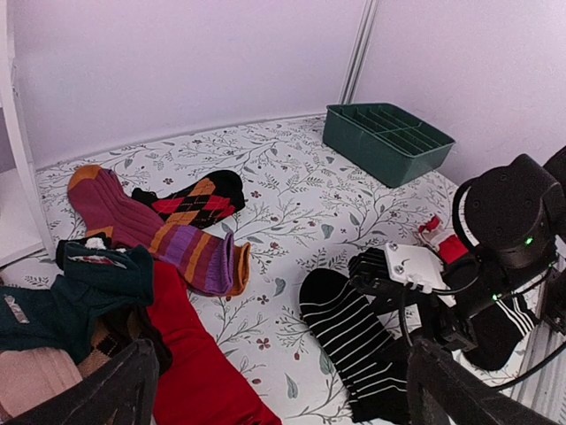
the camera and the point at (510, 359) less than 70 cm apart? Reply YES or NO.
YES
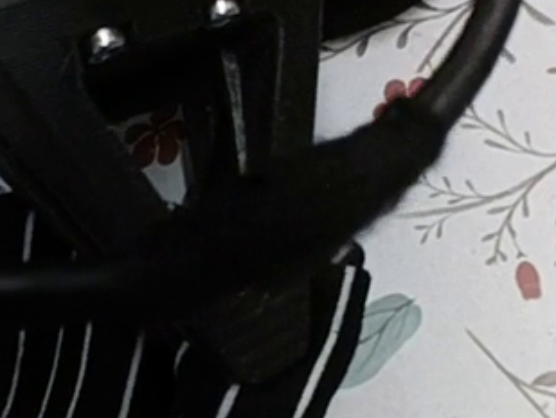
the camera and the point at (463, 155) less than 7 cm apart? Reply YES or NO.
NO
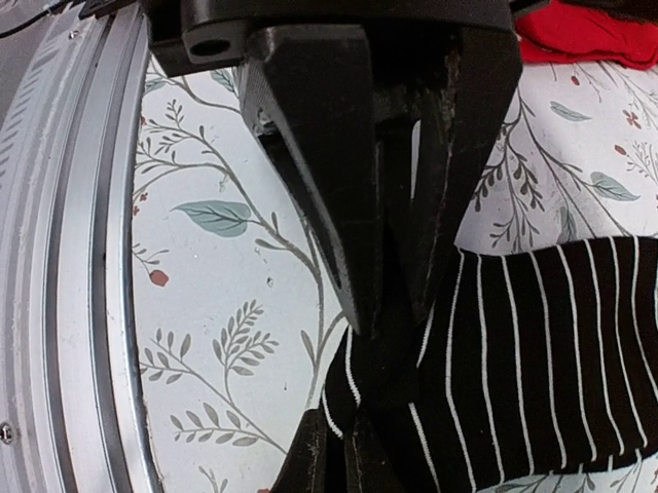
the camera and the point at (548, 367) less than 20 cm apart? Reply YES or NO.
YES
